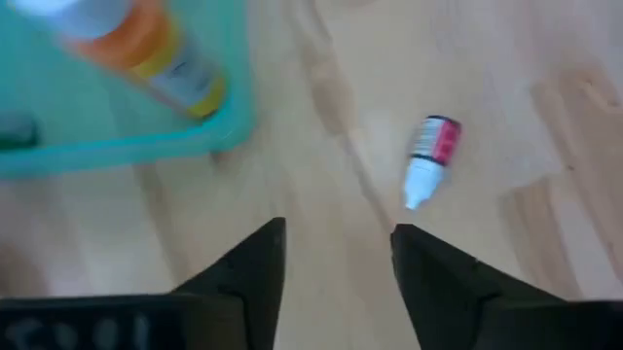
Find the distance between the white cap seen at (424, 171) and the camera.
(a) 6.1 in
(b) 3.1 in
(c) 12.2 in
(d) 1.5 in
(a)
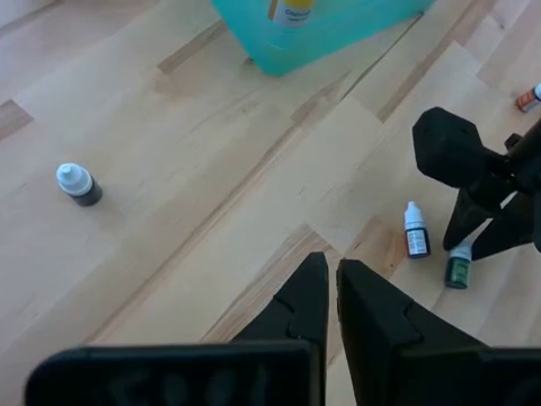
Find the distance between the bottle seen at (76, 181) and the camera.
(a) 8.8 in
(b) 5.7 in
(a)
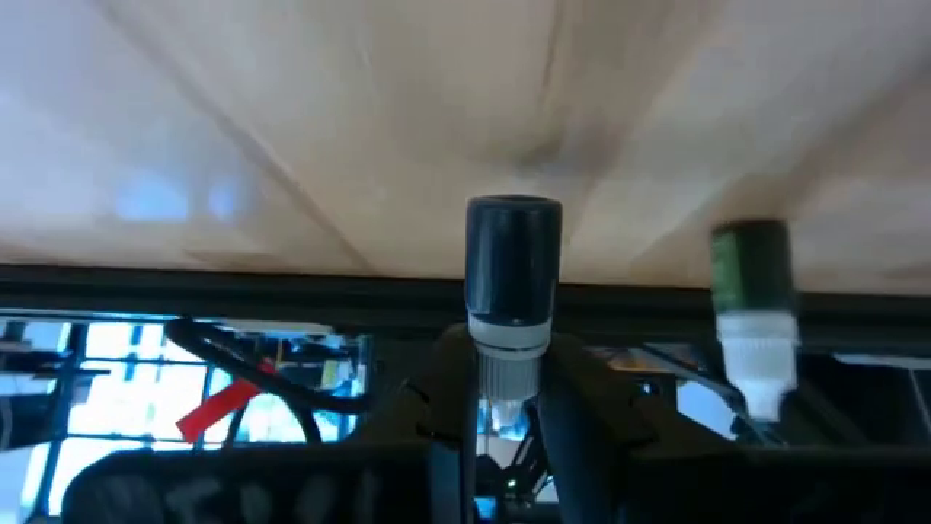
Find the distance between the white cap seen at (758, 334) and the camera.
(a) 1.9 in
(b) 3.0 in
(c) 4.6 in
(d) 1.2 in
(c)
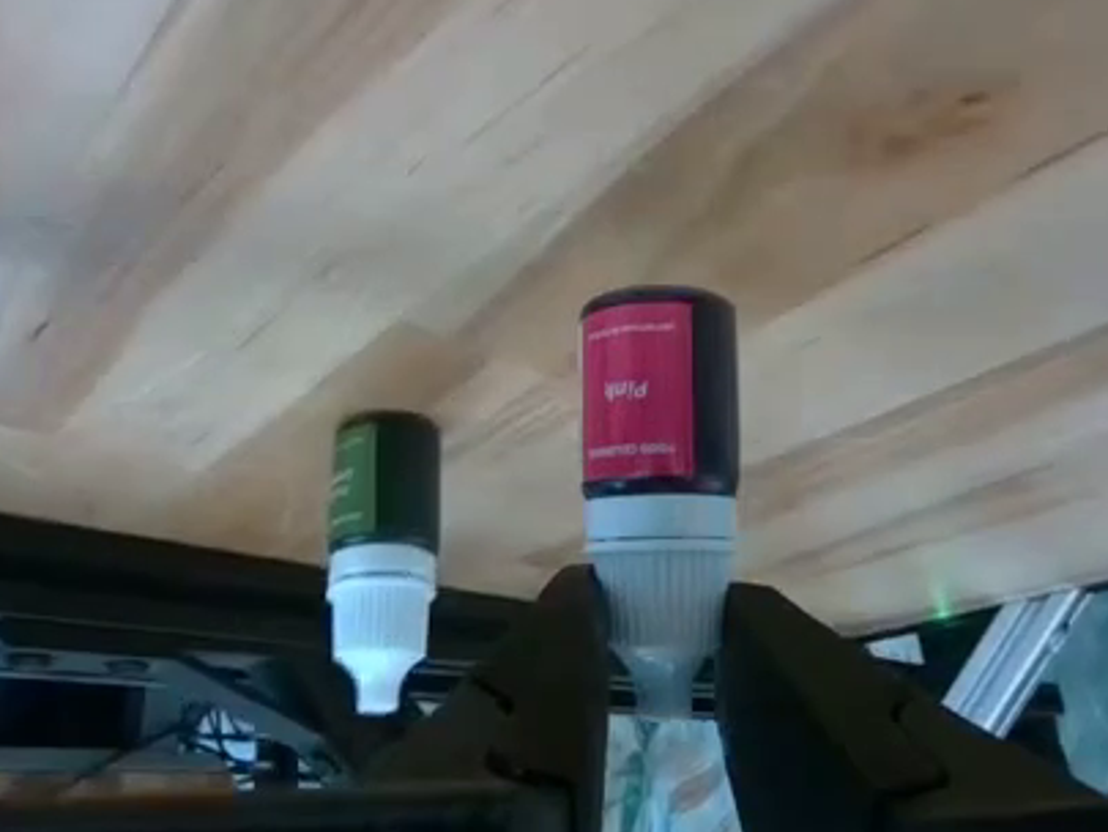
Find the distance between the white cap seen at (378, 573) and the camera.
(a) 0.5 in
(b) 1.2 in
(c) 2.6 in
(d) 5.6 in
(d)
